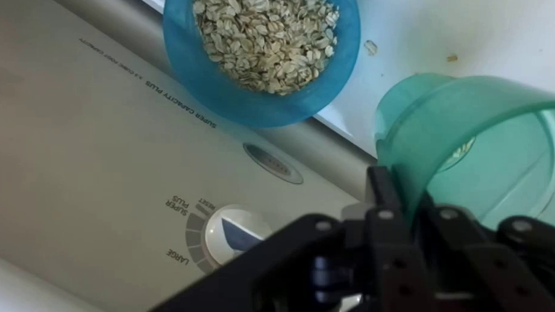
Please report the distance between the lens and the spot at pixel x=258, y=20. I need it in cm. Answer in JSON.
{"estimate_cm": 29.6}
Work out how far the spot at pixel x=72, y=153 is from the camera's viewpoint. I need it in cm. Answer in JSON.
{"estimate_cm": 25.0}
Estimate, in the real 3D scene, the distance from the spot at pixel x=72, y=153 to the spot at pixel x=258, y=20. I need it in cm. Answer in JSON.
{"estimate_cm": 14.1}
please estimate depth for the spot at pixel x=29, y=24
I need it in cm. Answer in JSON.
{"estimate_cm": 27.6}
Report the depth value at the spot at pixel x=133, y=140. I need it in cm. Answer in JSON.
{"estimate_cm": 27.0}
